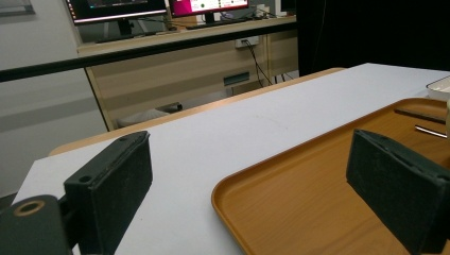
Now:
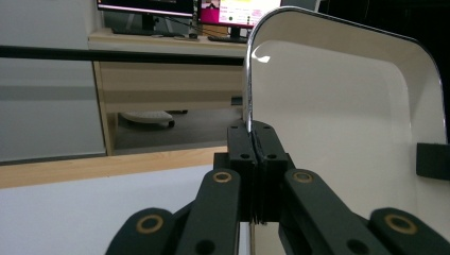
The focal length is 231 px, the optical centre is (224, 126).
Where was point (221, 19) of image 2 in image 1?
[194, 8]
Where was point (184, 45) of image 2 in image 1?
[167, 37]
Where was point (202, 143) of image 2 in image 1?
hidden
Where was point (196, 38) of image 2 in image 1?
[177, 30]
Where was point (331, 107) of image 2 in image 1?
out of view
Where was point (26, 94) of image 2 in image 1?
[30, 118]
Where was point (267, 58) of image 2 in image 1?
out of view
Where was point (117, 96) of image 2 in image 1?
[116, 101]
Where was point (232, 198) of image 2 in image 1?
on the gripper
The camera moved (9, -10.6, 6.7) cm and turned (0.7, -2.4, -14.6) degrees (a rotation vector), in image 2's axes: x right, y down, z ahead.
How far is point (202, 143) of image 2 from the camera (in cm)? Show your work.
Match in image 1: hidden, so can't triangulate
Estimated depth ≈ 173.5 cm
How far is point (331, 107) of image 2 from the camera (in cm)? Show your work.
Match in image 1: out of view, so can't triangulate
Estimated depth ≈ 18.0 cm
